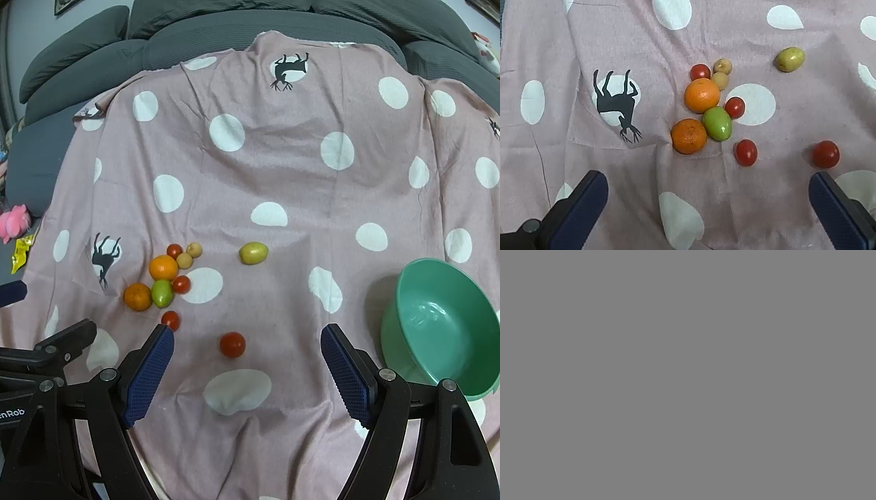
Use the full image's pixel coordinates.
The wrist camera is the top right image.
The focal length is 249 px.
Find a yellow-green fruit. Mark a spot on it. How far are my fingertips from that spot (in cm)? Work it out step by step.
Where the fingertips would meet: at (710, 168), depth ≈ 13.1 cm
Yellow-green fruit: at (789, 58), depth ≈ 34.0 cm
Forward = object depth - fingertip depth = 34.0 - 13.1 = 20.9 cm
Right of the fingertips ≈ 11.4 cm
Down from the fingertips ≈ -10.0 cm
Total distance = √(forward² + right² + down²) = √(20.9² + 11.4² + (-10.0)²) = 25.8 cm
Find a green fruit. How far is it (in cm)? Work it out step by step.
Location: (717, 124)
Edge pixels: (711, 108), (725, 140)
Span in pixels = √((725 - 711)² + (140 - 108)²) = 35 px
Real span ≈ 4.2 cm
Depth = focal length × real span / span in pixels = 249 × 4.2 / 35 = 29.9 cm
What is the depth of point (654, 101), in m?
0.302
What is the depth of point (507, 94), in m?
0.320
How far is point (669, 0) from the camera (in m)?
0.347
